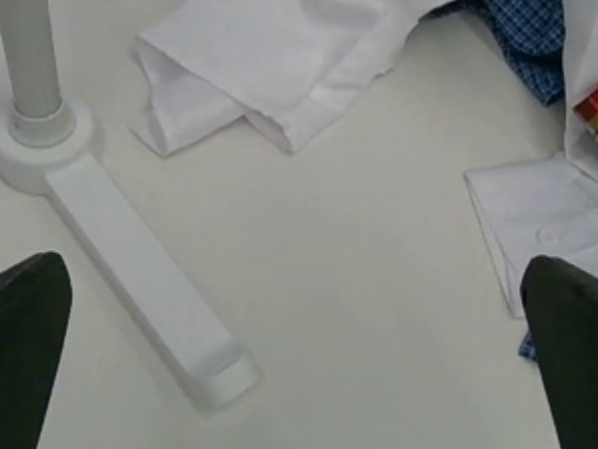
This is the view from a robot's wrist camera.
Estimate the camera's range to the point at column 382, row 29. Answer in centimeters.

47.6 centimeters

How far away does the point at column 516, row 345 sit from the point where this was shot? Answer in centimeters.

41.1 centimeters

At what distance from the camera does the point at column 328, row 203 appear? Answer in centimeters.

44.7 centimeters

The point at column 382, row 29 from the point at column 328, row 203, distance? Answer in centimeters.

11.8 centimeters

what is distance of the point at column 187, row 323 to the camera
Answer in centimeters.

38.6 centimeters

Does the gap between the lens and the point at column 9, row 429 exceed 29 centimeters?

No

